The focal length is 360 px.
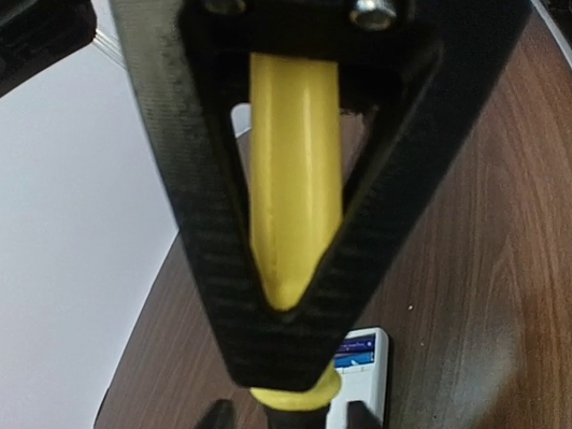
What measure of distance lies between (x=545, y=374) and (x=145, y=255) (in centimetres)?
68.2

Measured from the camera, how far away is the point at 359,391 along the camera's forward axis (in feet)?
0.675

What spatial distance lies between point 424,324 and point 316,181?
0.666 ft

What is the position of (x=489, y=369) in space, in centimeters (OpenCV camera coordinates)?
(11.6, 8.6, 17.0)

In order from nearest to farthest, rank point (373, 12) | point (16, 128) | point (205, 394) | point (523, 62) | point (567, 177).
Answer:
1. point (373, 12)
2. point (567, 177)
3. point (523, 62)
4. point (205, 394)
5. point (16, 128)

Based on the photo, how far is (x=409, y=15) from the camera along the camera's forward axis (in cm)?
4.2

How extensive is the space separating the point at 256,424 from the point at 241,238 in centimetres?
27.6

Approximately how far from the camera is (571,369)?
13.4cm

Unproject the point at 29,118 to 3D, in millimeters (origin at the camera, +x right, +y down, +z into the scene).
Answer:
(-516, -198, 588)

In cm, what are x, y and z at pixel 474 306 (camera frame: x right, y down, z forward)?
(11.8, 5.7, 20.1)

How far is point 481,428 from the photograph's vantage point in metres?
0.152

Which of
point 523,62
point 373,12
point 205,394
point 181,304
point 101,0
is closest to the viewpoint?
point 373,12

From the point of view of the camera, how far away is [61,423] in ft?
1.580

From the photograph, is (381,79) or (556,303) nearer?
(381,79)

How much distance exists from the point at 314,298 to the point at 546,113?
0.947ft

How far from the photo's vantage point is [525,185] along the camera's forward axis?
218mm

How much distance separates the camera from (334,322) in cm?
5.6

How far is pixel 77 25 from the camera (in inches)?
2.78

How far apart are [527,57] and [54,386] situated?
0.820m

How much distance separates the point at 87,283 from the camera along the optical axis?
0.595 m

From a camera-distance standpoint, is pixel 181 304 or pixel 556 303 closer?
pixel 556 303

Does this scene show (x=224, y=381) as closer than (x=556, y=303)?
No

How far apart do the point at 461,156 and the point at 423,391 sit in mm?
193
